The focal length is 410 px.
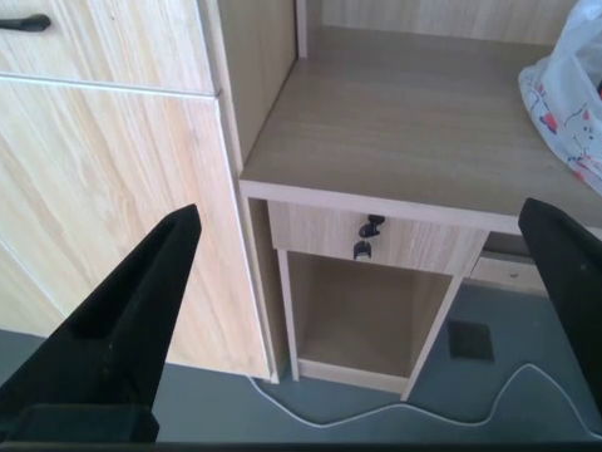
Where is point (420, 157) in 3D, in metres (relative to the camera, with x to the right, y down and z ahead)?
(0.160, -0.089, 0.541)

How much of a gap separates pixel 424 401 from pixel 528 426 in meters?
0.256

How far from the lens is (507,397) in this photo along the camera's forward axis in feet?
3.313

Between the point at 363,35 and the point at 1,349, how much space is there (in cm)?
122.8

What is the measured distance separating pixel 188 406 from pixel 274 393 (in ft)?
0.707

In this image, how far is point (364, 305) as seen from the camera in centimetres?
104.8

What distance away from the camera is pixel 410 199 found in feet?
1.607

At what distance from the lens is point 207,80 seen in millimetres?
429

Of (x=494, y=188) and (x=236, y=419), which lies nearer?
(x=494, y=188)

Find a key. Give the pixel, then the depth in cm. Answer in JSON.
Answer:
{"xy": [364, 235], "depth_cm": 52.6}

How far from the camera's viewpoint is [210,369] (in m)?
1.011

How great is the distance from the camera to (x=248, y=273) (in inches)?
26.32

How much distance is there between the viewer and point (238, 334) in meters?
0.837

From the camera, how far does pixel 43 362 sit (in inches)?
3.03

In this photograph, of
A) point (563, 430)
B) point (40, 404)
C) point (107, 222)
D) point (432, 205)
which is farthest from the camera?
point (563, 430)

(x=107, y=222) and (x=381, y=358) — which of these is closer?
(x=107, y=222)

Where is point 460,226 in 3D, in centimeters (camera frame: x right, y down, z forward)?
(20.6, 0.3, 51.7)

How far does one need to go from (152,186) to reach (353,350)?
0.641 m
